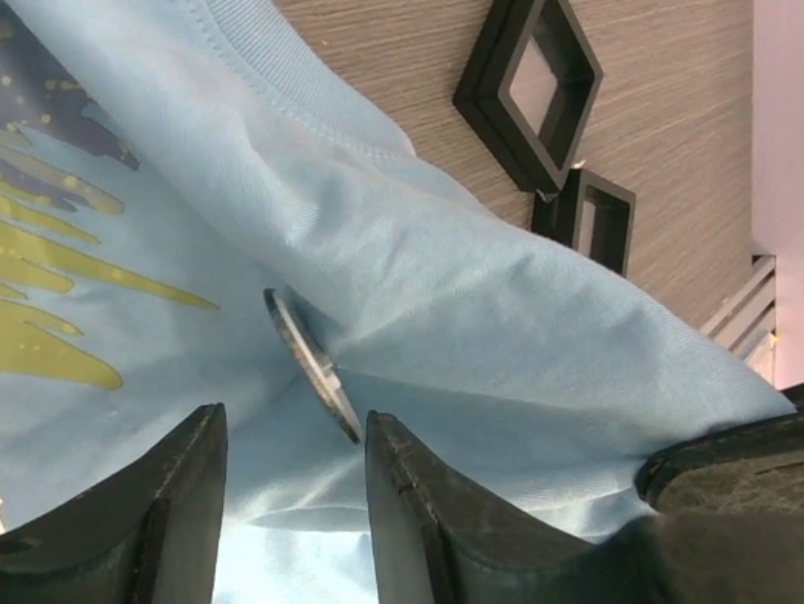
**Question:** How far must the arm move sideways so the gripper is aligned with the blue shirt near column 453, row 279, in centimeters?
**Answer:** Right: 3 centimeters.

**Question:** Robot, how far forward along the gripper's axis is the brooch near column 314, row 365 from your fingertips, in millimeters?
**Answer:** 7 millimeters.

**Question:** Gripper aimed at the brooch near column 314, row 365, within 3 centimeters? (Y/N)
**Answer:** Y.

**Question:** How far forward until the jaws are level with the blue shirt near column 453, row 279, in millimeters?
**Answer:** 14 millimeters.

